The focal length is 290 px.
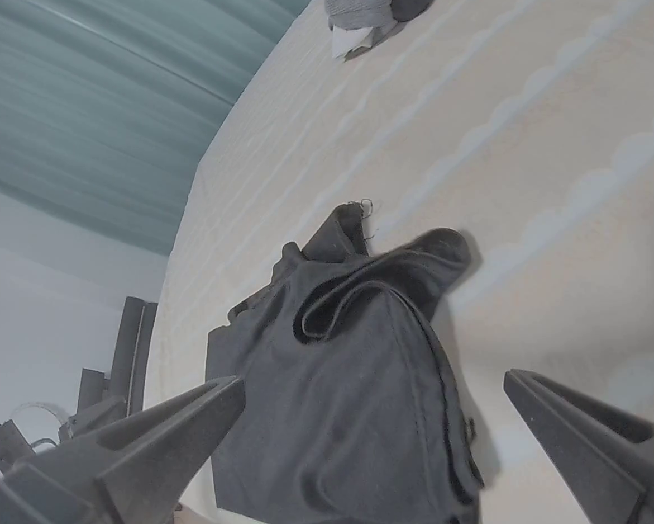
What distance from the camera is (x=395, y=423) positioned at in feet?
0.452

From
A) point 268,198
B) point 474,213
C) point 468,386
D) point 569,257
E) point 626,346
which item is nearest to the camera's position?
point 626,346

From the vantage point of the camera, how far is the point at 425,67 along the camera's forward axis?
21.2 centimetres

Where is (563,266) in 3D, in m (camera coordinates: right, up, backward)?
(0.102, -0.004, -0.102)

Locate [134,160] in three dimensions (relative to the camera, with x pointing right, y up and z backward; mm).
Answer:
(-1309, 639, -1699)

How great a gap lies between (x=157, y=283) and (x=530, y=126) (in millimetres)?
2785

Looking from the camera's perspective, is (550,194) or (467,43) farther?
(467,43)

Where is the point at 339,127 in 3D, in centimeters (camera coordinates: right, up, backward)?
(1.2, 14.7, -30.0)

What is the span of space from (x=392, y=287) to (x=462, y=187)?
0.241 ft

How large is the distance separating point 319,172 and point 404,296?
0.200 metres

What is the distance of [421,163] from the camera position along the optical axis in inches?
7.43

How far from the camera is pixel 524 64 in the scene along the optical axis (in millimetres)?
134

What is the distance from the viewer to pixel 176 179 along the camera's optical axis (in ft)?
6.192

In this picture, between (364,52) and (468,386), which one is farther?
(364,52)

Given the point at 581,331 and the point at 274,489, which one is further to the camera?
the point at 274,489

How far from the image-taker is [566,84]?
4.32 inches

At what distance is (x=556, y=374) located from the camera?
0.093 m

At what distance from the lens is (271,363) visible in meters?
0.230

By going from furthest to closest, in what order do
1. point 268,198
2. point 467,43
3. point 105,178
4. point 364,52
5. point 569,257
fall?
1. point 105,178
2. point 268,198
3. point 364,52
4. point 467,43
5. point 569,257

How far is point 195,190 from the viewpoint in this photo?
116.7 centimetres

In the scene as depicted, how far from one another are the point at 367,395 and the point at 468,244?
0.101 meters

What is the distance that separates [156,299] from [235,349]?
2.481 m

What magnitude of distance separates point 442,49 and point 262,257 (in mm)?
298
